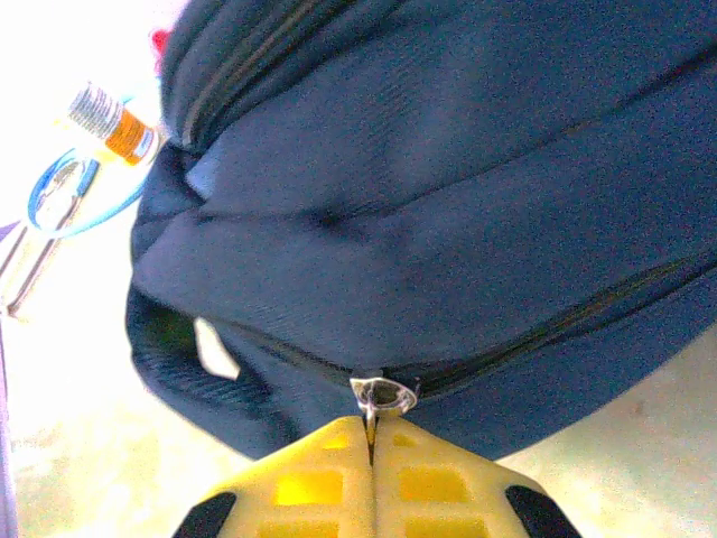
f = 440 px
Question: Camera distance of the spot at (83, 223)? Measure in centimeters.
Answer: Approximately 37.9 cm.

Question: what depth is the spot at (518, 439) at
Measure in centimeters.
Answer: Estimated at 12.9 cm.

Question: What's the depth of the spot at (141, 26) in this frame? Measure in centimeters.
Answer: Roughly 47.1 cm from the viewpoint.

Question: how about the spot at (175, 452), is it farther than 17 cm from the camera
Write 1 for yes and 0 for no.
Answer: 1

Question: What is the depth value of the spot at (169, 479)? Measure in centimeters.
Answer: The camera is 23.2 cm from the spot at (169, 479).

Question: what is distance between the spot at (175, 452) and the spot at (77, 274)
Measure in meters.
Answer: They're about 0.203 m apart.

